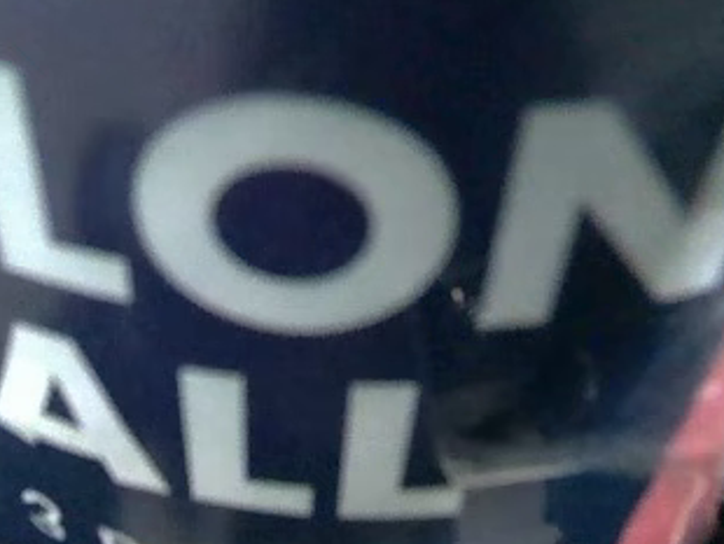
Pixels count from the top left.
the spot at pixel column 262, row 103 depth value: 39 mm
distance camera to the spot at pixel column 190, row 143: 40 mm
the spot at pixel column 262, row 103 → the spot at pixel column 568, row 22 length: 13 mm
